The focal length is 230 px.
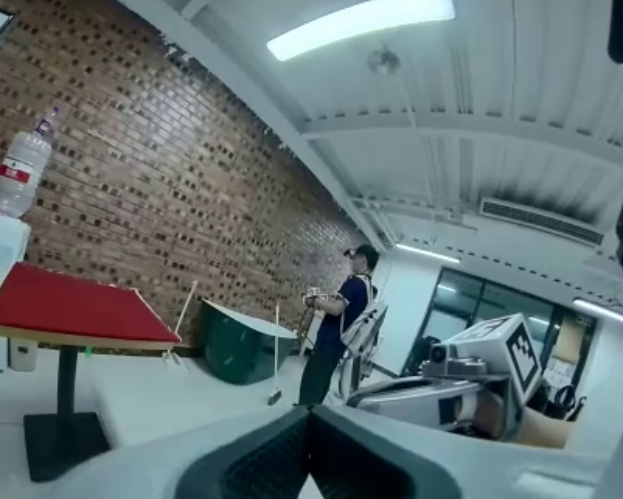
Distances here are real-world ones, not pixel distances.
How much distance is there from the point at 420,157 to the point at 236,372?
3.087 m

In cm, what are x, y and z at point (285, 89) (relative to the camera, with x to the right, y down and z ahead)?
(-28.3, -177.7, 243.2)

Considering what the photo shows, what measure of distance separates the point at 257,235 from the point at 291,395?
1779mm

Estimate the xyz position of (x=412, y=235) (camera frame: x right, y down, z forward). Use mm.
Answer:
(2119, -340, 4794)

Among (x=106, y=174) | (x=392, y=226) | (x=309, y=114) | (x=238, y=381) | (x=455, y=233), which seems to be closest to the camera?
(x=106, y=174)

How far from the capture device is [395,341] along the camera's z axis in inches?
180.68

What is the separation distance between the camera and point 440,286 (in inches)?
188.18

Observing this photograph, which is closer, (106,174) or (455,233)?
(106,174)

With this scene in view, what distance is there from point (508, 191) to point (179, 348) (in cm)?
404.5

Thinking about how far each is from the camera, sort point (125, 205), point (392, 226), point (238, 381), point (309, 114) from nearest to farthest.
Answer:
point (125, 205) → point (238, 381) → point (309, 114) → point (392, 226)

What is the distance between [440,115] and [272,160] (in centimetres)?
169.7

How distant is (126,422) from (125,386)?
378 mm

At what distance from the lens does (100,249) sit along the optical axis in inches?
54.42

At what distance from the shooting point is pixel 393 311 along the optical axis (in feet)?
15.868

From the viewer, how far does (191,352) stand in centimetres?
208.6

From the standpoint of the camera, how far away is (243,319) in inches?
96.58

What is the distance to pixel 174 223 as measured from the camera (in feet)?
6.004

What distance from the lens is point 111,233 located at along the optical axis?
4.710ft

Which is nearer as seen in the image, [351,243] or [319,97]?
[319,97]

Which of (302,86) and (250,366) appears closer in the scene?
(250,366)

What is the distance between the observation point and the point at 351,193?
3959 mm

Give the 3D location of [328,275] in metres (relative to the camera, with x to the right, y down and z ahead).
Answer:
(0.289, 0.440, 3.938)

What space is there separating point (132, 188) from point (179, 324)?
3.876ft
